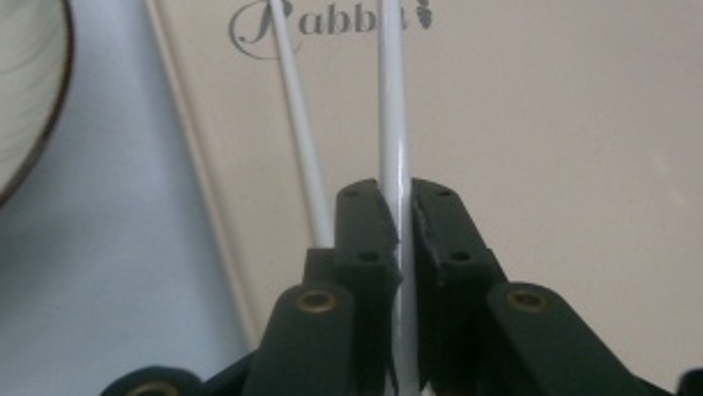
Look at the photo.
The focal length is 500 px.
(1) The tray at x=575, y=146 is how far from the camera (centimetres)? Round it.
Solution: 23 cm.
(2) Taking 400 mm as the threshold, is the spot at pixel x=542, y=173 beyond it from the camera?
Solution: Nope.
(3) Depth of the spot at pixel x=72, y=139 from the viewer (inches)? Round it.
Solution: 6 in.
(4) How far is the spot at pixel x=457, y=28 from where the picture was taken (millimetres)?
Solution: 238 mm.
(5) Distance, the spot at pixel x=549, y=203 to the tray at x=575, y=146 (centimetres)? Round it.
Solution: 4 cm.
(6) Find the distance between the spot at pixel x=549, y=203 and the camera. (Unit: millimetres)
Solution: 210 mm.
